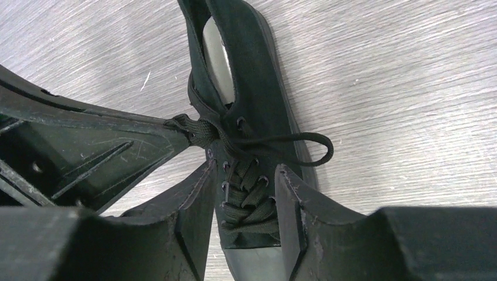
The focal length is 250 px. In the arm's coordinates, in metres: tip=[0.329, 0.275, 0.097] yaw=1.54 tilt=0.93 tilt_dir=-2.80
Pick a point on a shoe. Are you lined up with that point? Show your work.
Shoe: at (244, 130)
Going straight down, the gripper lands at: (267, 163)
Error right in the image ~ -0.011 m
Error up in the image ~ 0.023 m
Image right, in the arm's axes = (cos(yaw), sin(yaw)) = (cos(1.54), sin(1.54)) = (0.031, 1.000)
Image up, in the arm's axes = (-sin(yaw), cos(yaw)) = (-1.000, 0.031)
Move = error right * image right + error up * image up = -0.011 * (0.031, 1.000) + 0.023 * (-1.000, 0.031) = (-0.023, -0.010) m
Target = tip + move = (0.329, 0.275) + (-0.023, -0.010) = (0.306, 0.265) m
Length of the move = sqrt((-0.023)**2 + (-0.010)**2) = 0.025 m
Lined up (within 0.02 m)? 0.025 >= 0.02, so no
